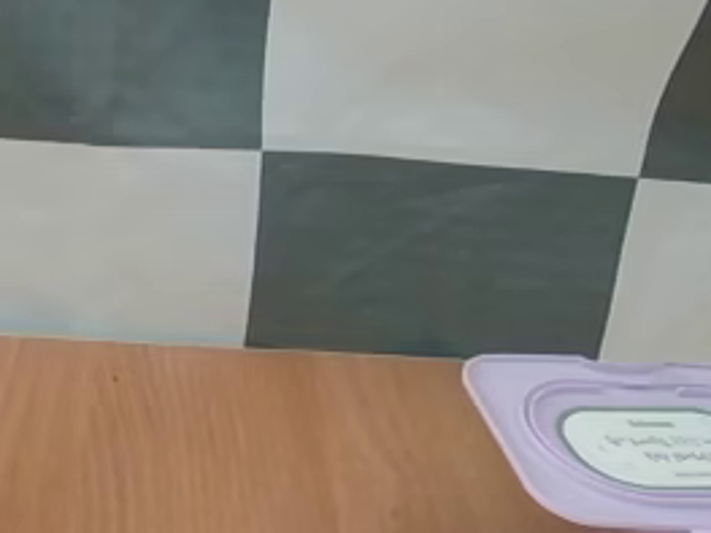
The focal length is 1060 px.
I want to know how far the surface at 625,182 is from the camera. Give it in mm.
454

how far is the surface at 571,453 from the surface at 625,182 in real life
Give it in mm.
199

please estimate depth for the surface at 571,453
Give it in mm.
281

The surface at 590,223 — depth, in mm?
460

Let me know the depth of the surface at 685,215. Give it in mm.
462

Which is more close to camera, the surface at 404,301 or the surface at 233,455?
surface at 233,455

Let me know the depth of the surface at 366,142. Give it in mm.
435

